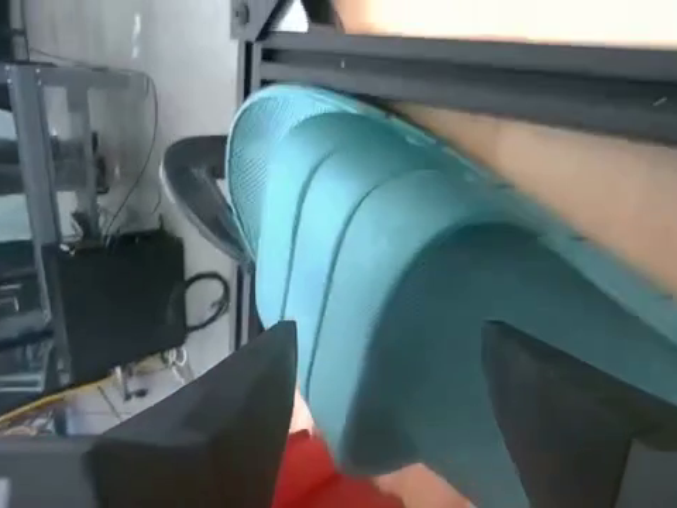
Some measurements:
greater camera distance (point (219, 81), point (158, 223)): Point (158, 223)
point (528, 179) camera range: 14 centimeters
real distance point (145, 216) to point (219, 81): 99 centimeters
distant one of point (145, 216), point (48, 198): Point (145, 216)
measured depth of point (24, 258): 227 centimeters
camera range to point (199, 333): 234 centimeters
